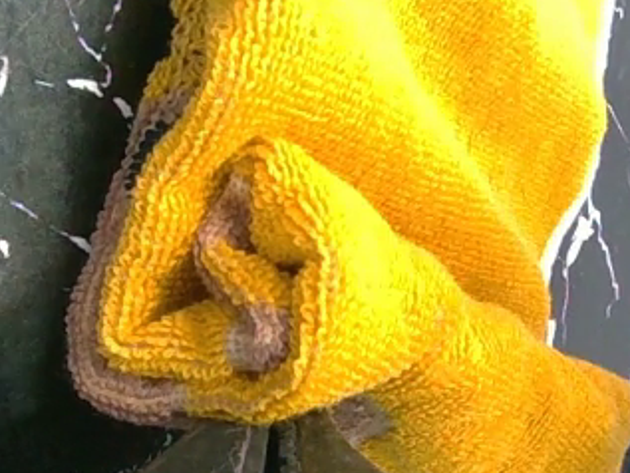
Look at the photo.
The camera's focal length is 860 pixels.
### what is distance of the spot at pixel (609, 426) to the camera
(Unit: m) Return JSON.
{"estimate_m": 0.184}

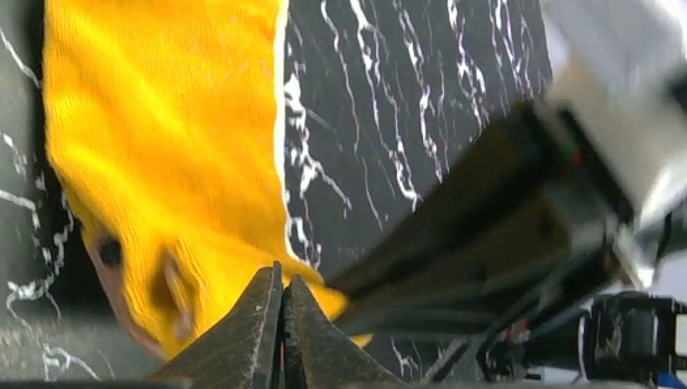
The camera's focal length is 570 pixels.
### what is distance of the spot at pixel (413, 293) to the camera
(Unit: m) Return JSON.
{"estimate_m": 0.226}

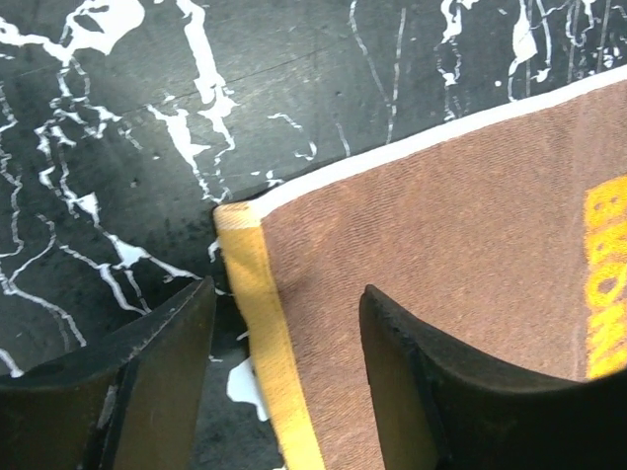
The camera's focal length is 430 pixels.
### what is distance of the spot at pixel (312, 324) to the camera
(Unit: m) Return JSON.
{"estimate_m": 0.174}

